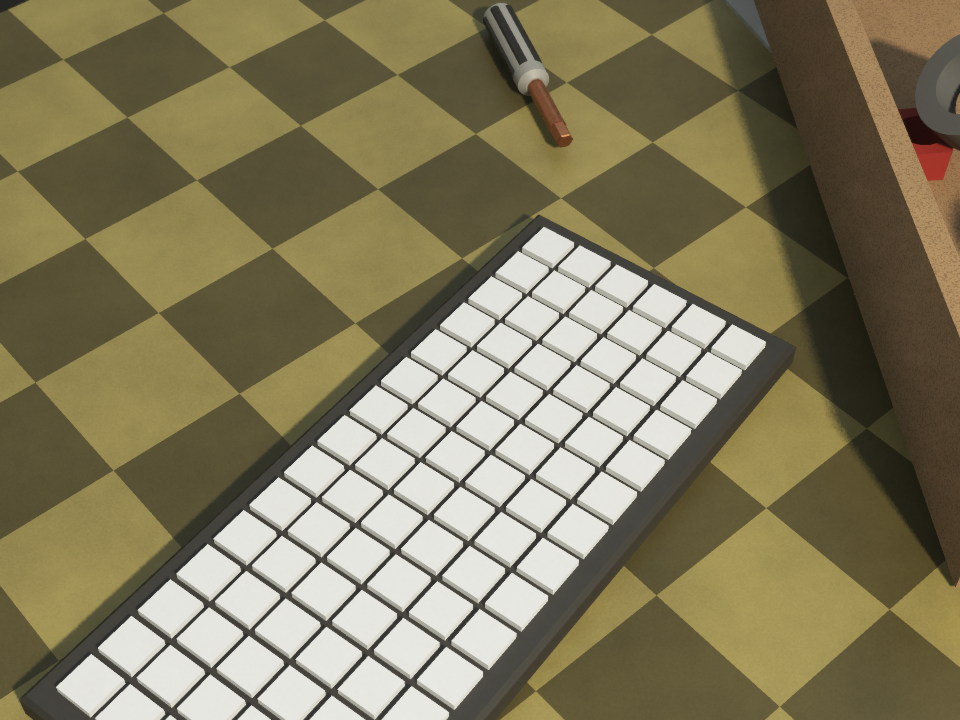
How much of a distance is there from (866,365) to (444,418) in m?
0.18

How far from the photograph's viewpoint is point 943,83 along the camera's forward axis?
682 mm

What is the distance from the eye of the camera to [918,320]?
0.57m

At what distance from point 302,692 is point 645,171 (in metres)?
0.31

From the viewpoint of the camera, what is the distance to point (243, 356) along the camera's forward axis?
631mm

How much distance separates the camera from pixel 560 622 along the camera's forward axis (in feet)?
1.74

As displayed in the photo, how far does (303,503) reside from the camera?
1.838 feet

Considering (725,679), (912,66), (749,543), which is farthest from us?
(912,66)

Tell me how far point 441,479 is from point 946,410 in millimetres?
187

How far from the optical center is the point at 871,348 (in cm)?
63.5

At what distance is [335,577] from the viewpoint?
0.54m

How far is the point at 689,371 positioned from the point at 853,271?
3.88 inches

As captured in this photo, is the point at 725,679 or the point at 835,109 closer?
the point at 725,679

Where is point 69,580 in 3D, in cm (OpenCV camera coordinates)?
(-15.1, 8.1, 55.8)

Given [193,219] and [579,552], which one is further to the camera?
[193,219]

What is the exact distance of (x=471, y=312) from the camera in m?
0.62

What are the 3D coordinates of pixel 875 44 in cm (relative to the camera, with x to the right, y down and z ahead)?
(20.0, -15.9, 76.3)

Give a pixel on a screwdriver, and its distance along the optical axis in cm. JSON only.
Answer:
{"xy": [525, 66], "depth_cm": 73.4}
